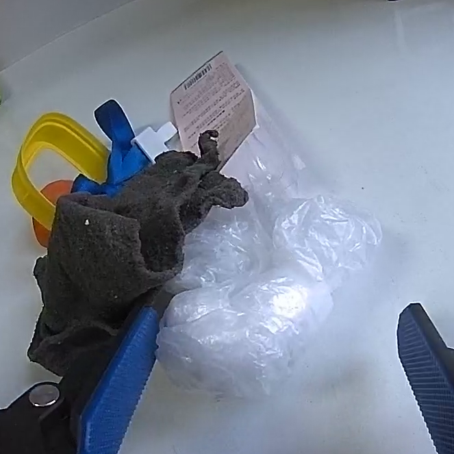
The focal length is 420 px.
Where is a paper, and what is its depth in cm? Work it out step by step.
Location: (214, 97)
Edge pixels: (180, 141), (247, 85)
Size in the image = √((247 − 180)² + (141 − 85)²) = 87 px
Physical size ≈ 5.4 cm
Depth = focal length × physical size ÷ size in the image = 420 × 5.4 ÷ 87 = 26.1 cm
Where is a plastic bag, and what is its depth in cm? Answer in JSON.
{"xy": [257, 301], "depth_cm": 10.8}
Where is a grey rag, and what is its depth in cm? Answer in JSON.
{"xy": [116, 248], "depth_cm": 11.0}
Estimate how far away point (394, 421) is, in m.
0.12
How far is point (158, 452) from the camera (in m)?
0.13
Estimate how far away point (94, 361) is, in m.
0.09
